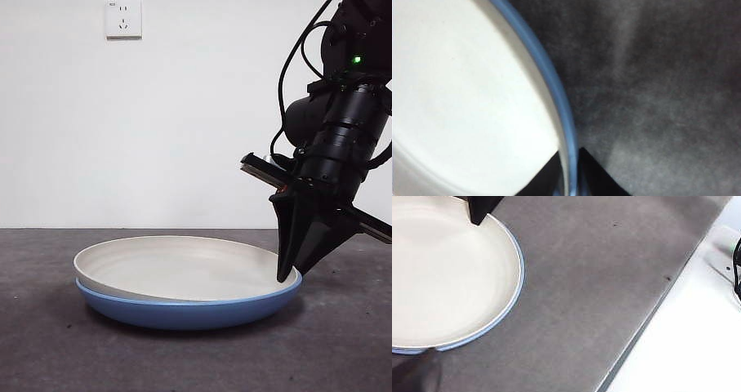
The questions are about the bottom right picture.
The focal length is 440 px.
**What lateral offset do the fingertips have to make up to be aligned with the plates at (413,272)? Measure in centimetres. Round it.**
21 cm left

